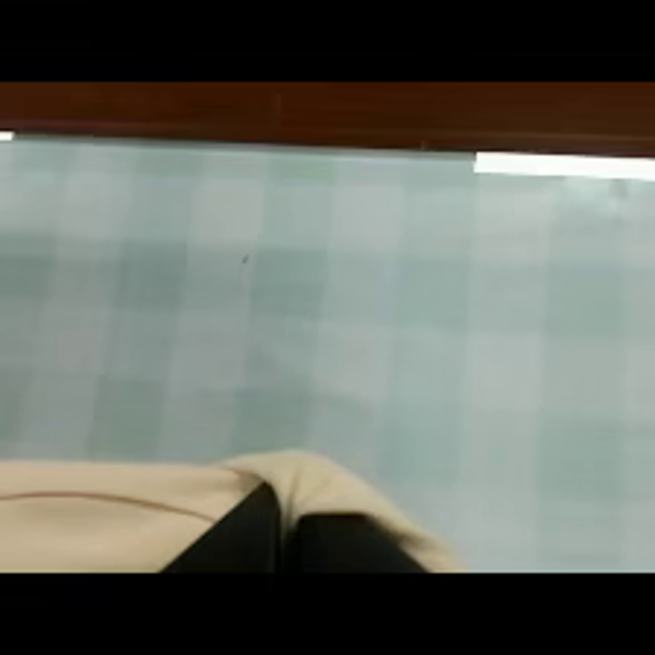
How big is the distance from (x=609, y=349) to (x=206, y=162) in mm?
240

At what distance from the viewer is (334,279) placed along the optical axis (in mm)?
362

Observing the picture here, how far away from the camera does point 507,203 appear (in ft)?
1.184

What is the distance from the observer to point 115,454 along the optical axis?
35.2 centimetres

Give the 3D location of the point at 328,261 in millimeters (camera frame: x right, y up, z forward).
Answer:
(25, 56, 364)

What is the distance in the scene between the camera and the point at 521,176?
36.5 cm

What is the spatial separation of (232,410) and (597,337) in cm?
19.0

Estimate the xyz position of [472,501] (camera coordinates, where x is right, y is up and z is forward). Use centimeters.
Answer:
(9.2, -6.7, 32.9)

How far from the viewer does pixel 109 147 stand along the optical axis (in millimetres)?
396

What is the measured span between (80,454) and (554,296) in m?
0.261

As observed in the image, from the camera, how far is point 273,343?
357 millimetres

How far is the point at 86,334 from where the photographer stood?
369mm

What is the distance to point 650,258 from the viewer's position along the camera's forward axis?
0.347 meters

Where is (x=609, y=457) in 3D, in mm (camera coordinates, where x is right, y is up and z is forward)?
(158, -45, 326)

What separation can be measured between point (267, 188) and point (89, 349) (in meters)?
0.133

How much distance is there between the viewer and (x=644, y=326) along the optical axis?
33.8cm

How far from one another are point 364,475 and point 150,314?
0.472 ft

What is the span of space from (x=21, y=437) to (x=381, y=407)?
0.630 feet
